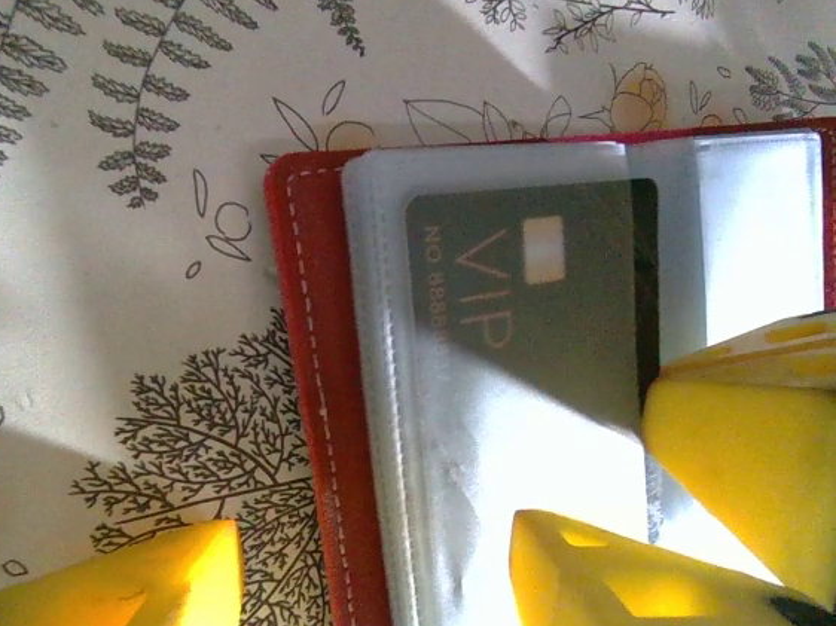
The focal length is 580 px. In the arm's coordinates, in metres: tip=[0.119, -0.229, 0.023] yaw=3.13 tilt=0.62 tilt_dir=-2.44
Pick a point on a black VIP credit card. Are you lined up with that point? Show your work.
Black VIP credit card: pixel (533, 278)
Where the gripper would land, going straight down: (376, 542)
Offset right in the image ≈ 0.028 m
Offset up in the image ≈ 0.042 m
Image right, in the arm's axes = (cos(yaw), sin(yaw)) = (cos(3.13), sin(3.13)) = (-1.000, 0.012)
Image up, in the arm's axes = (-sin(yaw), cos(yaw)) = (-0.012, -1.000)
Move = offset right × image right + offset up × image up = 0.028 × (-1.000, 0.012) + 0.042 × (-0.012, -1.000) = (-0.029, -0.042) m
New position = tip + move = (0.119, -0.229) + (-0.029, -0.042) = (0.090, -0.271) m
Distance to move = √((-0.029)² + (-0.042)²) = 0.051 m
Lined up (within 0.02 m)? 0.051 ≥ 0.02, so no
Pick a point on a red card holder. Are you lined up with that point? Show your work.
Red card holder: pixel (302, 185)
Where the gripper would land, going straight down: (376, 542)
Offset right in the image ≈ -0.011 m
Offset up in the image ≈ 0.058 m
Image right, in the arm's axes = (cos(yaw), sin(yaw)) = (cos(3.13), sin(3.13)) = (-1.000, 0.012)
Image up, in the arm's axes = (-sin(yaw), cos(yaw)) = (-0.012, -1.000)
Move = offset right × image right + offset up × image up = -0.011 × (-1.000, 0.012) + 0.058 × (-0.012, -1.000) = (0.010, -0.058) m
New position = tip + move = (0.119, -0.229) + (0.010, -0.058) = (0.129, -0.287) m
Distance to move = √(0.010² + (-0.058)²) = 0.059 m
Lined up (within 0.02 m)? 0.059 ≥ 0.02, so no
